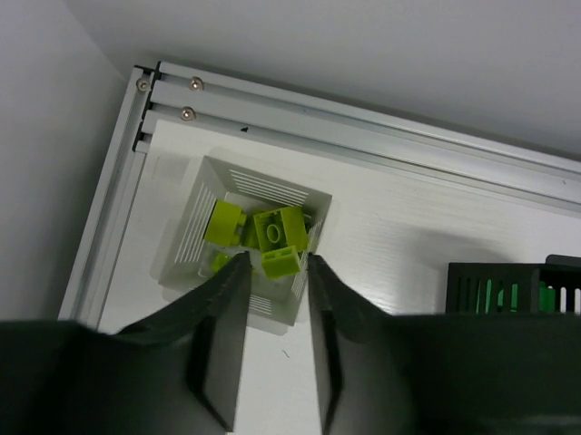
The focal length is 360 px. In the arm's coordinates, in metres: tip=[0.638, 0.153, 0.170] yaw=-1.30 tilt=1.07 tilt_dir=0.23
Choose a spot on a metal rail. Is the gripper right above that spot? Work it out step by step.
Metal rail: pixel (362, 123)
Spot straight below the gripper: (277, 262)
Gap right in the image ≈ 0.082 m
Gap up in the image ≈ 0.138 m
Image right, in the arm's axes = (cos(yaw), sin(yaw)) = (cos(-1.30), sin(-1.30)) = (0.267, -0.964)
Image up, in the arm's axes = (-sin(yaw), cos(yaw)) = (0.964, 0.267)
Move = gap right × image right + gap up × image up = 0.082 × (0.267, -0.964) + 0.138 × (0.964, 0.267) = (0.155, -0.042) m
Target = tip + move = (0.638, 0.153) + (0.155, -0.042) = (0.793, 0.111) m
Distance to move = √(0.155² + (-0.042)²) = 0.161 m
Lined up (within 0.02 m)? 0.161 ≥ 0.02, so no
